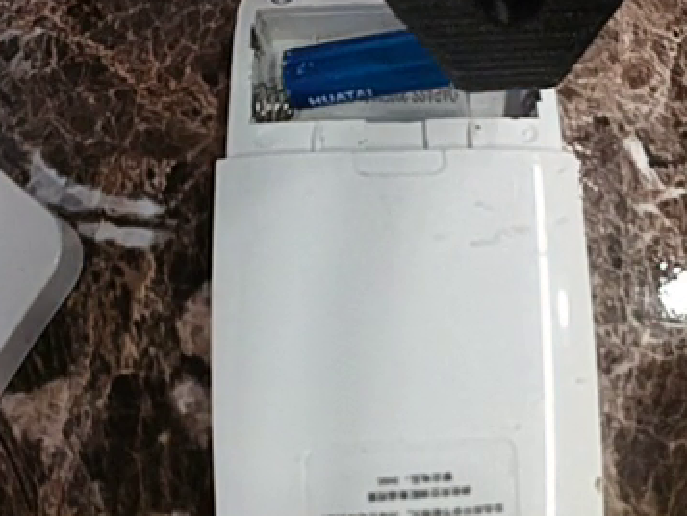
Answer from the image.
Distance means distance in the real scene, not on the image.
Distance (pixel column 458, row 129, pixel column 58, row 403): 3 inches.
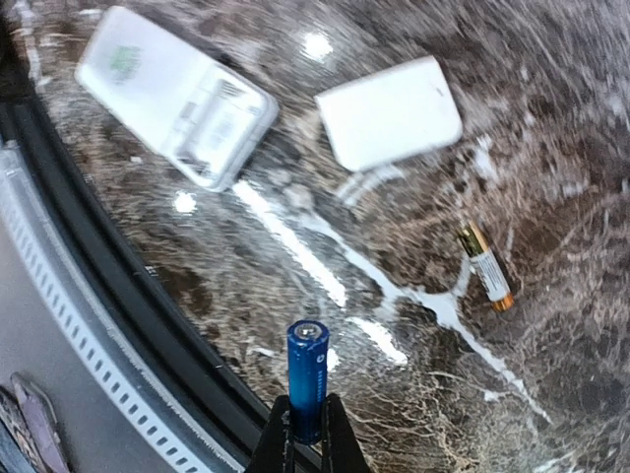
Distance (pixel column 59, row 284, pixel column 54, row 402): 6 inches.
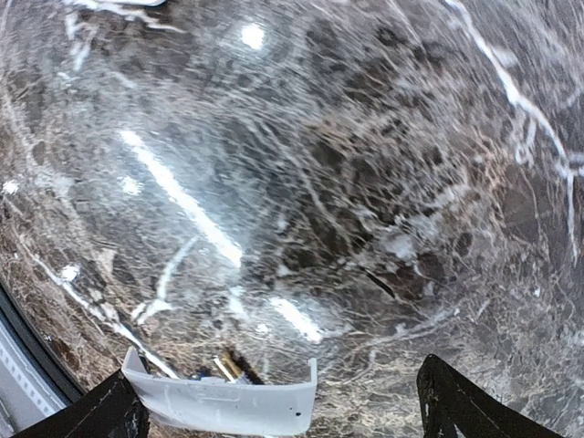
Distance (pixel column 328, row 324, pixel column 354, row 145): 3 inches.
